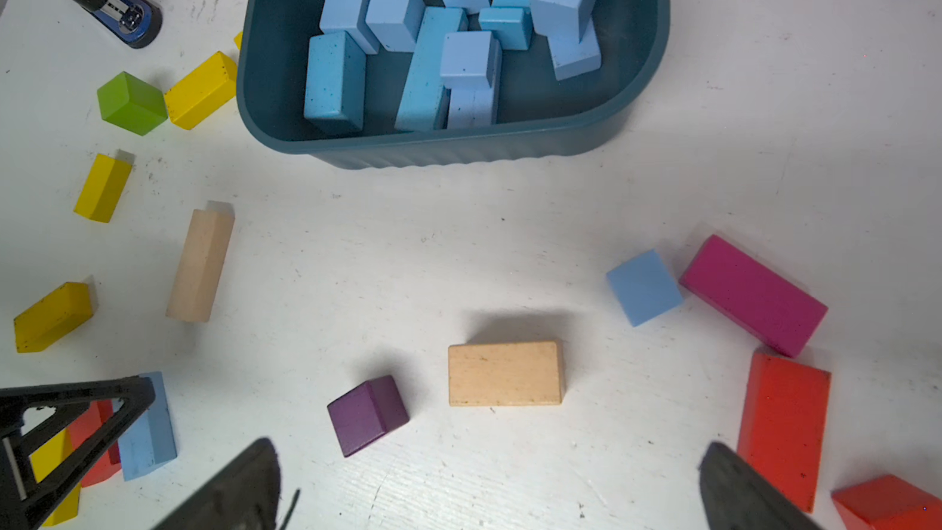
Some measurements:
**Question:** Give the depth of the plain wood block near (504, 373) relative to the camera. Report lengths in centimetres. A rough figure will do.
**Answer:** About 21 cm.

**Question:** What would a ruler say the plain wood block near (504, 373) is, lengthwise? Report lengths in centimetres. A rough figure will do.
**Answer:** About 6 cm.

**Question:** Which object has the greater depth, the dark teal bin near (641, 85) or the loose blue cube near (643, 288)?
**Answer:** The loose blue cube.

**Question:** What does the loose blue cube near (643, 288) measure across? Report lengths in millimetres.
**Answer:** About 30 mm.

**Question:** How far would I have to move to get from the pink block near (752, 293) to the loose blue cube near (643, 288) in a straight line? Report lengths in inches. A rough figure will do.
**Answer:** About 2 in.

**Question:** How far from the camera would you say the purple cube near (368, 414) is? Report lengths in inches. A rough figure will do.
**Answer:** About 9 in.

